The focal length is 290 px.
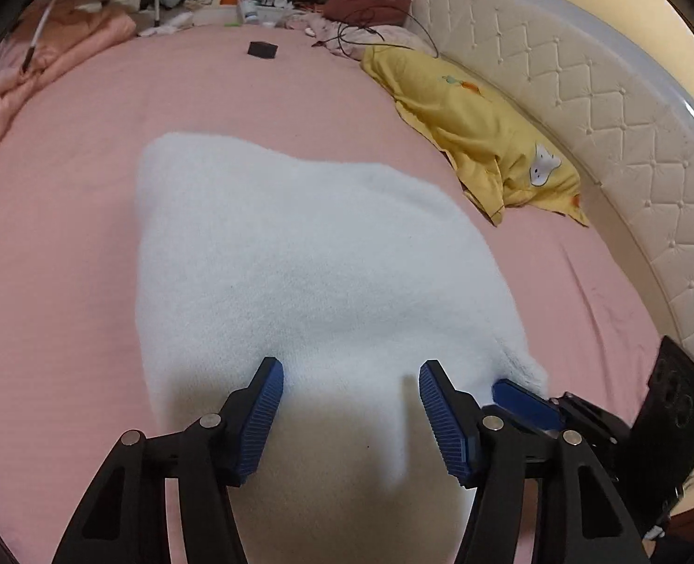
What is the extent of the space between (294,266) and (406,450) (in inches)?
4.14

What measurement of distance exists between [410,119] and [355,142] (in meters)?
0.195

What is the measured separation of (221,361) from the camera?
12.6cm

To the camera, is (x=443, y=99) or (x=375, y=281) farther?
(x=443, y=99)

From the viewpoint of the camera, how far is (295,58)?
0.528 metres

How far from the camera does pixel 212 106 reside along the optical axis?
0.989 feet

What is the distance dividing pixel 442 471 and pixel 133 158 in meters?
0.359

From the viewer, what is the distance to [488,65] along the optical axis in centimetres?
59.4

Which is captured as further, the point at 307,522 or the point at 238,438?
the point at 307,522

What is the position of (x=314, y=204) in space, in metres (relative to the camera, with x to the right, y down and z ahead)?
(-0.019, -0.045, 0.164)

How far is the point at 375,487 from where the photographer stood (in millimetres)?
107

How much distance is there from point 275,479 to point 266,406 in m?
0.046

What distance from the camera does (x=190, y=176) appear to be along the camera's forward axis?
0.463 feet

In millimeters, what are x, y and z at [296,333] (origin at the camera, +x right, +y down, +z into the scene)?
(-24, 24, 131)

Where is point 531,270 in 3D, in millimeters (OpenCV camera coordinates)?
(239, -18, 319)

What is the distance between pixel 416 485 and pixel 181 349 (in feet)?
0.441

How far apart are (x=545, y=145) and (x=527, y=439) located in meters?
0.555

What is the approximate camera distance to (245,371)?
0.126 meters

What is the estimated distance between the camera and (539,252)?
0.350 metres

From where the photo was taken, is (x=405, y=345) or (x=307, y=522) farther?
(x=405, y=345)

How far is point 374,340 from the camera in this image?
14.1 cm

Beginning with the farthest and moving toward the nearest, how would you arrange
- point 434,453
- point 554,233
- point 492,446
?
point 554,233
point 434,453
point 492,446

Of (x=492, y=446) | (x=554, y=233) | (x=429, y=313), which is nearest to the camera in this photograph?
(x=492, y=446)
